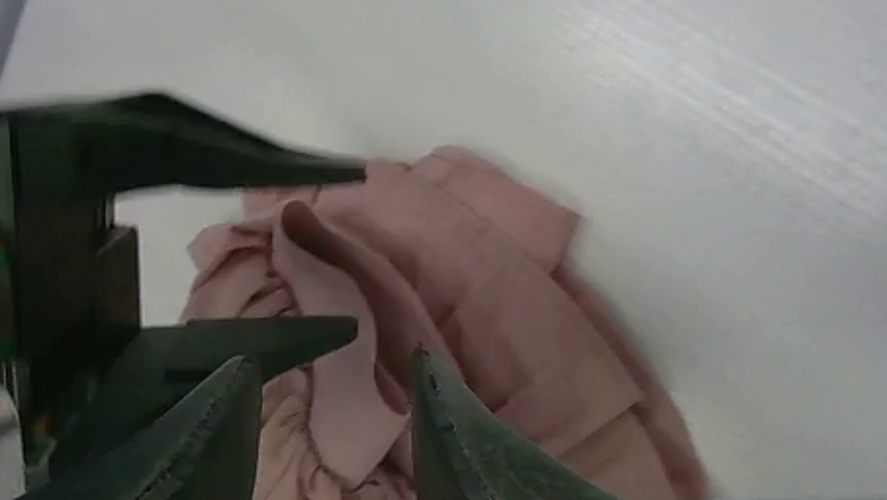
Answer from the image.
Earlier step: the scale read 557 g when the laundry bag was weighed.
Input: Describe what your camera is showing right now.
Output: Dark gripper fingers are poised over a bunched-up pink cloth item with folds and gathers, lying on a whitish surface.
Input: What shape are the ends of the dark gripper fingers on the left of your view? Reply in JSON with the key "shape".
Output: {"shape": "tapered"}
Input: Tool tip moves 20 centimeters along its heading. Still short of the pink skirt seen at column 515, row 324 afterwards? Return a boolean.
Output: False
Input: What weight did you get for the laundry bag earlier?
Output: The laundry bag weighed 557 g.
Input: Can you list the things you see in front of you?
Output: I see a crumpled piece of fabric, dark gripper fingers and a pale surface.
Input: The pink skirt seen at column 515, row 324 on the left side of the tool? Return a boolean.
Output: False
